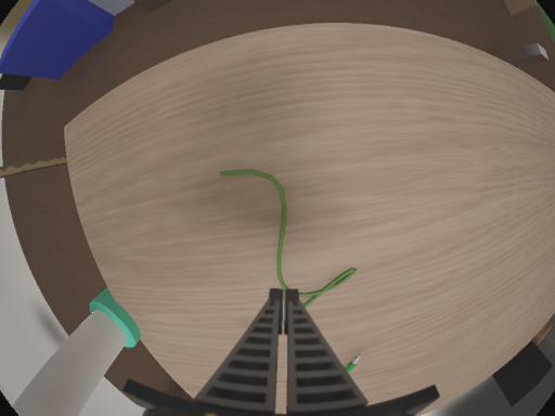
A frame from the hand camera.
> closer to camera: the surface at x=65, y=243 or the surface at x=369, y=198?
Pretty sure it's the surface at x=369, y=198.
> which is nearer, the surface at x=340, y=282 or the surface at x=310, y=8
It's the surface at x=340, y=282.
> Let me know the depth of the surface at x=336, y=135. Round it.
That's 13 centimeters.
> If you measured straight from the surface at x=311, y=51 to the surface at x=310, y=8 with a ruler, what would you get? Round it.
Around 110 centimeters, point to point.
